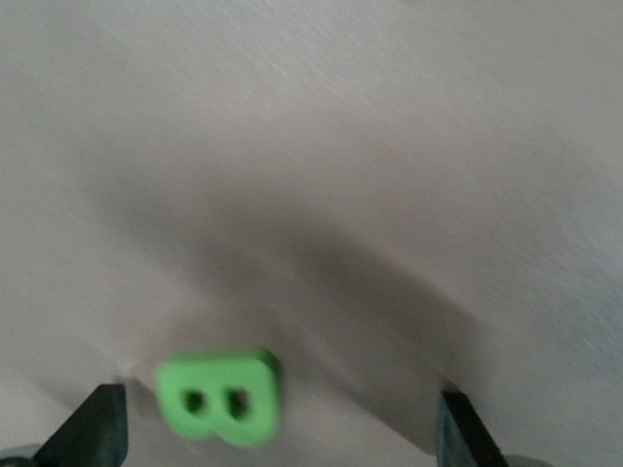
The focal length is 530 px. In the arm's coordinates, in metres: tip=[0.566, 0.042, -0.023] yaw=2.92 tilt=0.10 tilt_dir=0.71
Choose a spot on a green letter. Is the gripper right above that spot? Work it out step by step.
Green letter: at (219, 395)
Going straight down, the gripper lands at: (282, 413)
Gap right in the image ~ -0.012 m
Gap up in the image ~ 0.019 m
Image right, in the arm's axes = (cos(yaw), sin(yaw)) = (cos(2.92), sin(2.92)) = (-0.976, 0.220)
Image up, in the arm's axes = (-sin(yaw), cos(yaw)) = (-0.220, -0.976)
Move = gap right * image right + gap up * image up = -0.012 * (-0.976, 0.220) + 0.019 * (-0.220, -0.976) = (0.008, -0.021) m
Goal = tip + move = (0.566, 0.042) + (0.008, -0.021) = (0.574, 0.021) m
Distance to move = sqrt(0.008**2 + (-0.021)**2) = 0.022 m
Lined up (within 0.02 m)? 0.022 >= 0.02, so no
